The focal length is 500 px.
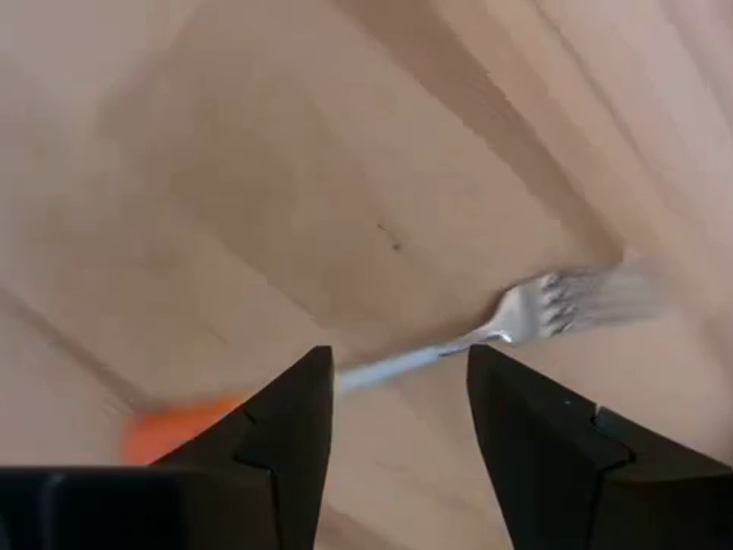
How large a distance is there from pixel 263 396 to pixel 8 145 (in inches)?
3.96

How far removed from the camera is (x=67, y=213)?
0.128 m

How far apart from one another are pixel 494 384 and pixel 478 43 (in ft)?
0.365

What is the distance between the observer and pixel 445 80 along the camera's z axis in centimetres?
15.1

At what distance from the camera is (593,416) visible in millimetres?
73

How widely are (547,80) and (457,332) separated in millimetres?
87

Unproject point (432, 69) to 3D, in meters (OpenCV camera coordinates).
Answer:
(0.020, -0.062, 0.150)

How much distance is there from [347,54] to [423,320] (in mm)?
84

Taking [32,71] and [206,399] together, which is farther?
[206,399]

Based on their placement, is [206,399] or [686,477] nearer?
[686,477]

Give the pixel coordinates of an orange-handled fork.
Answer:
[489,336]

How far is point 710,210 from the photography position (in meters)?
0.187

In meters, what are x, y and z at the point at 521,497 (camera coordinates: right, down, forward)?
(0.025, 0.037, 0.081)

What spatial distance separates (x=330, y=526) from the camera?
0.527ft

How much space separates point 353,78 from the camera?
0.143m

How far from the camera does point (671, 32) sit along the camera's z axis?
0.171m

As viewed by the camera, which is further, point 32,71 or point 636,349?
point 636,349

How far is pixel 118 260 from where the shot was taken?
0.132 metres
